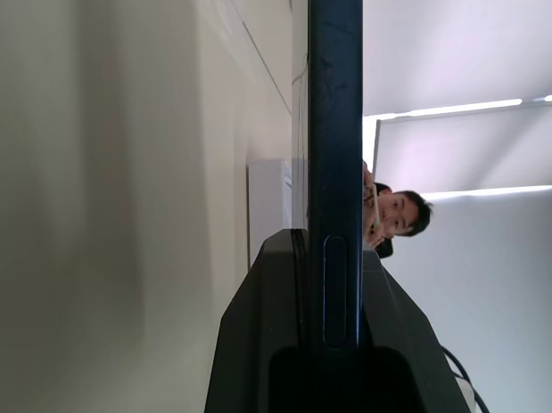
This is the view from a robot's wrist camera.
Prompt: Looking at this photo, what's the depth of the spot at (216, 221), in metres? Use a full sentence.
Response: As far as I can tell, the spot at (216, 221) is 0.210 m from the camera.

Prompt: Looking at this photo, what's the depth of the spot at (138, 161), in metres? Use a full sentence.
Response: As far as I can tell, the spot at (138, 161) is 0.137 m from the camera.

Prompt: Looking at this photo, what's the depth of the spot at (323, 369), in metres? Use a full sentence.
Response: As far as I can tell, the spot at (323, 369) is 0.059 m from the camera.

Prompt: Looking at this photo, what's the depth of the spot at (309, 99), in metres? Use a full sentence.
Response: As far as I can tell, the spot at (309, 99) is 0.060 m from the camera.

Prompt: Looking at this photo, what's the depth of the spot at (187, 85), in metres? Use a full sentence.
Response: As far as I can tell, the spot at (187, 85) is 0.187 m from the camera.

